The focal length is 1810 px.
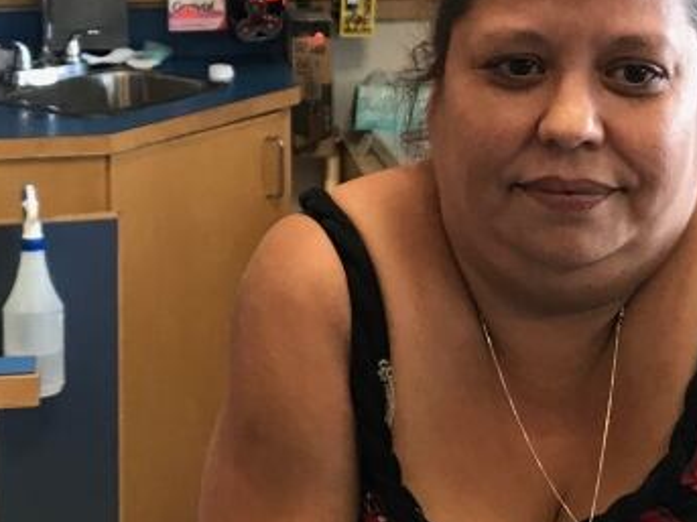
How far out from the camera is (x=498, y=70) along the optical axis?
50.2 inches

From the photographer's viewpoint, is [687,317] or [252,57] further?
[252,57]

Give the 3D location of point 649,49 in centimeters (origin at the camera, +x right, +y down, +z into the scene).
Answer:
(21, -15, 126)

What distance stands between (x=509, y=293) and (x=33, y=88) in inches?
108

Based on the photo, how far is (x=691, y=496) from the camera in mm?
1324

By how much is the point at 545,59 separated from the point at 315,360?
0.27 metres

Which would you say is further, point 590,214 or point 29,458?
point 29,458

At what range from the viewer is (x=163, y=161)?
358 centimetres

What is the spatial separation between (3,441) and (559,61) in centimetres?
201

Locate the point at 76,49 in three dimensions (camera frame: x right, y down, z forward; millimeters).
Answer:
(-604, -468, 4031)

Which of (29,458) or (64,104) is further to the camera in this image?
(64,104)

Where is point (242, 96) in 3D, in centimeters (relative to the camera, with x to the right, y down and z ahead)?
(-22, -34, 380)

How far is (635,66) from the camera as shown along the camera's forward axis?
4.13ft

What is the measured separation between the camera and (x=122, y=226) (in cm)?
351

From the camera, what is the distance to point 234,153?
3738 mm

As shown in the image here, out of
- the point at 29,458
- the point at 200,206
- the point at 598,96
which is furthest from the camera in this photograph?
the point at 200,206

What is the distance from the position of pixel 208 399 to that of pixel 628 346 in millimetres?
2372

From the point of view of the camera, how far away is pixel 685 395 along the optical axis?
135 cm

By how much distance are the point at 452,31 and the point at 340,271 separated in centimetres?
19

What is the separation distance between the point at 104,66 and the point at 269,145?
493 mm

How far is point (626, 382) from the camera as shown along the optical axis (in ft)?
4.49

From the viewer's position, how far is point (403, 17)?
431 centimetres

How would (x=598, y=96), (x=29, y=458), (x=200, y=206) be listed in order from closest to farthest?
(x=598, y=96)
(x=29, y=458)
(x=200, y=206)
